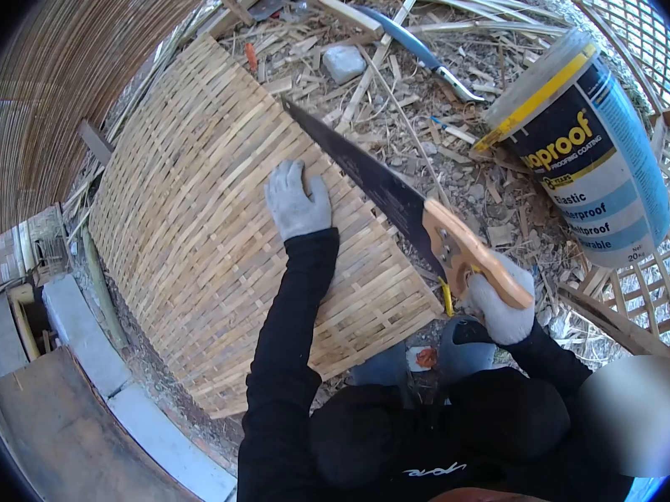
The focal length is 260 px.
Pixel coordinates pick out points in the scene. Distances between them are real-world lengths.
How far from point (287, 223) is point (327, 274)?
11.4 centimetres

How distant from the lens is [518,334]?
244 millimetres

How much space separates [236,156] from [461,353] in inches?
25.71

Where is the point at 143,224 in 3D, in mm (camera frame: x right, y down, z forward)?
(-587, -80, 626)

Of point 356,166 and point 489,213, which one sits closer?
point 356,166

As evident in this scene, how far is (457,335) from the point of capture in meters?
0.50

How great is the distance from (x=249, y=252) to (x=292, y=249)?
0.14m

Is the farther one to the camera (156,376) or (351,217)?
(156,376)

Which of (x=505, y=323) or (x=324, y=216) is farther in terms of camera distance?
(x=324, y=216)

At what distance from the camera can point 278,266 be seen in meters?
0.52

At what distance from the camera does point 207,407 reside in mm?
751

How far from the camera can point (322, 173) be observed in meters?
0.46

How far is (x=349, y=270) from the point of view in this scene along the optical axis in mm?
482

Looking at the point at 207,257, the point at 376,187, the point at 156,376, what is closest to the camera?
the point at 376,187

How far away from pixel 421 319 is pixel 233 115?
1.937 ft

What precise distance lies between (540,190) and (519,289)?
36.6 cm

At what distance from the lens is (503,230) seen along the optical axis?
45.1 cm

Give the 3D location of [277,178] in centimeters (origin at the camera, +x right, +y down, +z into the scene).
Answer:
(-10.5, -13.2, 45.1)

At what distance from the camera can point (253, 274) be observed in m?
0.54

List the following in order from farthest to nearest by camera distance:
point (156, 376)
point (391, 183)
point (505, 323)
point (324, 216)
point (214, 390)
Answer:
1. point (156, 376)
2. point (214, 390)
3. point (324, 216)
4. point (391, 183)
5. point (505, 323)

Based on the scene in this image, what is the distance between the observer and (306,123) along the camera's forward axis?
43.6 cm

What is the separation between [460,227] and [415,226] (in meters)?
0.08

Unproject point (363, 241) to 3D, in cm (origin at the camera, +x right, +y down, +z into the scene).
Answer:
(5.2, -1.8, 46.8)
